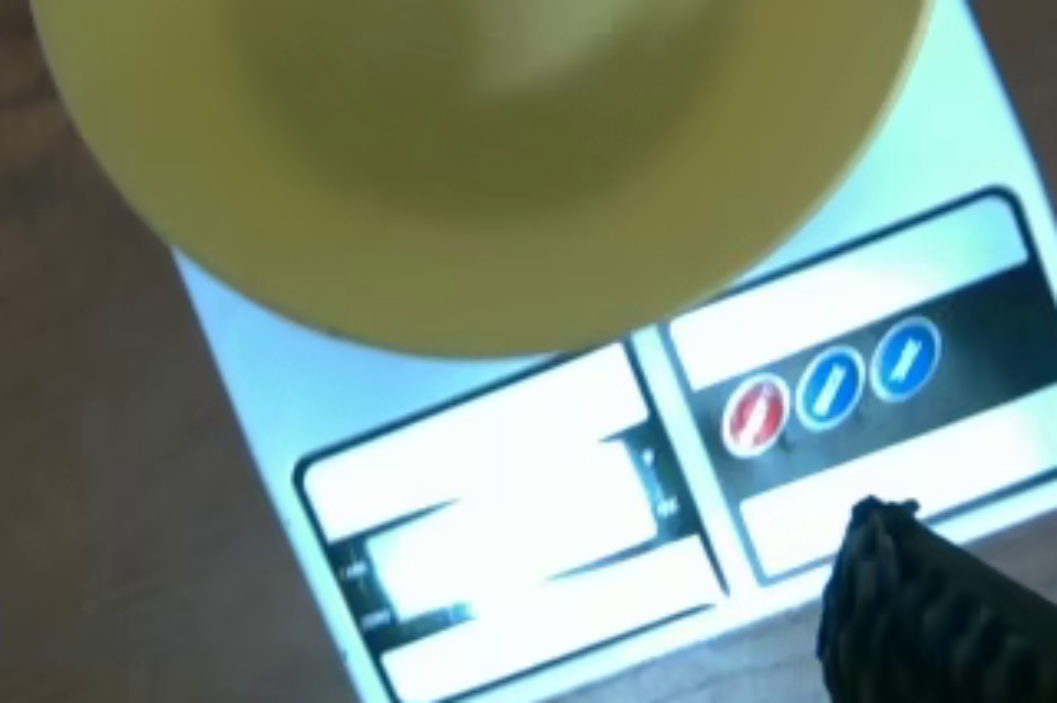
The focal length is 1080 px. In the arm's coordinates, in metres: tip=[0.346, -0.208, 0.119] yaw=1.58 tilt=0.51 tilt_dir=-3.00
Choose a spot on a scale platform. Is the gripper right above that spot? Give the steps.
Scale platform: at (566, 513)
Going straight down, the gripper lands at: (445, 415)
Offset right in the image: about 0.023 m
Offset up in the image: about -0.018 m
Image right, in the arm's axes = (cos(yaw), sin(yaw)) = (cos(1.58), sin(1.58)) = (-0.009, 1.000)
Image up, in the arm's axes = (-sin(yaw), cos(yaw)) = (-1.000, -0.009)
Move = offset right * image right + offset up * image up = 0.023 * (-0.009, 1.000) + (-0.018) * (-1.000, -0.009) = (0.018, 0.023) m
Target = tip + move = (0.346, -0.208) + (0.018, 0.023) = (0.364, -0.185) m
Distance to move = sqrt(0.018^2 + 0.023^2) = 0.029 m
Lined up (within 0.02 m)? 0.029 >= 0.02, so no
